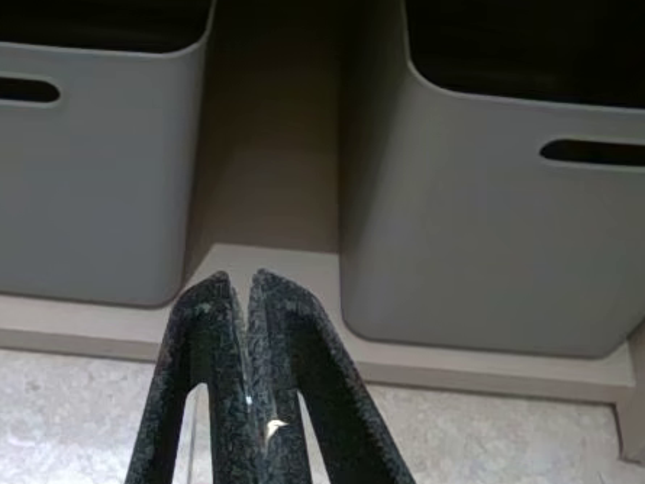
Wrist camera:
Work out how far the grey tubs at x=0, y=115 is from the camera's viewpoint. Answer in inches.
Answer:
22.9 inches.
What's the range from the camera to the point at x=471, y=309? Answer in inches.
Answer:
30.0 inches.
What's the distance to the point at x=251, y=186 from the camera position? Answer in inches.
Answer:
35.5 inches.
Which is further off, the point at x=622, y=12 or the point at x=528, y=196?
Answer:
The point at x=622, y=12.
